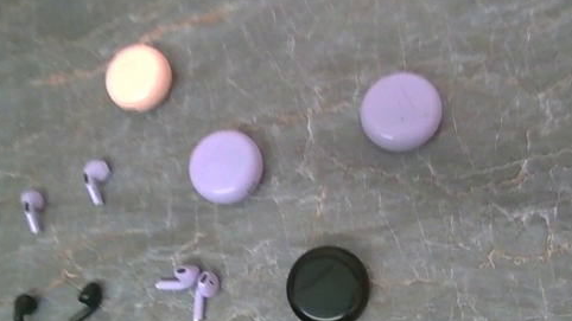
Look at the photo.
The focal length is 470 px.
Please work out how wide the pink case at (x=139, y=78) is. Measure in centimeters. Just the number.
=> 5.0
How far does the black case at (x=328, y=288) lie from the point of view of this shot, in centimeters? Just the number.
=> 26.4
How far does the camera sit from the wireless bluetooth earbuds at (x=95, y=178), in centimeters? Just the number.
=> 33.3
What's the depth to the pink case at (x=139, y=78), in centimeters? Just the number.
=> 33.0
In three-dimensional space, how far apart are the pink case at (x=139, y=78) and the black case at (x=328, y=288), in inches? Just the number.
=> 8.0
